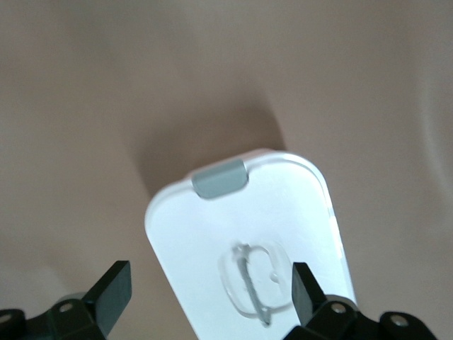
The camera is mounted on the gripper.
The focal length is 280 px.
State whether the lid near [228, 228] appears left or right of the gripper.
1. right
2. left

1. right

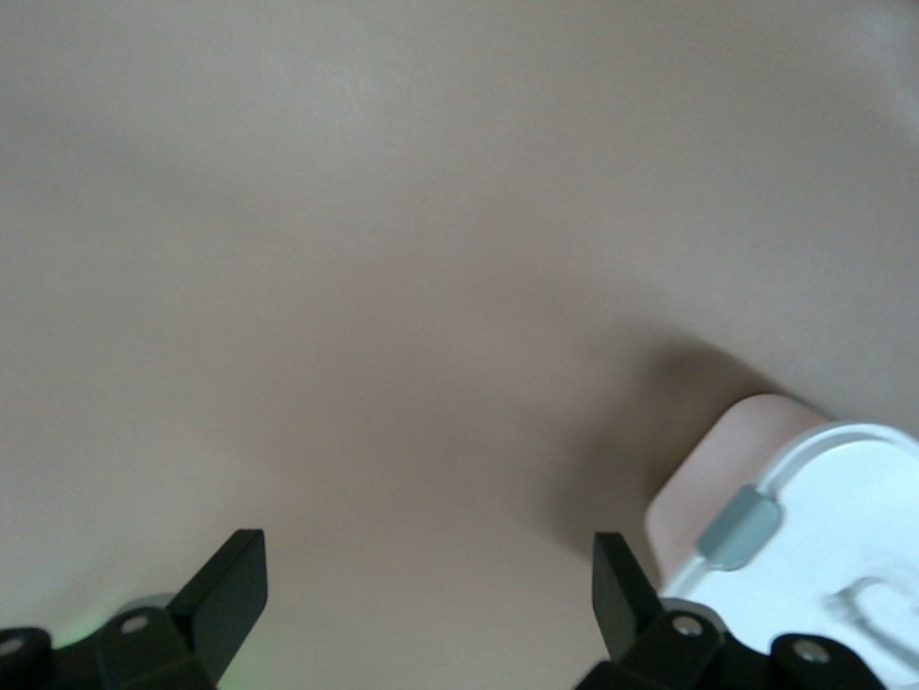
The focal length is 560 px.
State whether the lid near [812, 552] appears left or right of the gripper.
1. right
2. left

1. right

